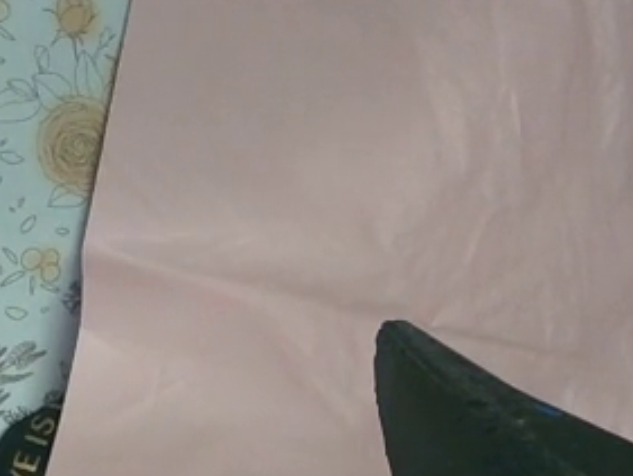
- is the point at (x=257, y=174) nearer to camera compared to the point at (x=39, y=159)
- nope
- Camera-wise, the point at (x=336, y=201) or the point at (x=93, y=269), which is closer?
- The point at (x=93, y=269).
- What's the distance to the point at (x=217, y=215) from the camera position?
- 39.9 cm from the camera.
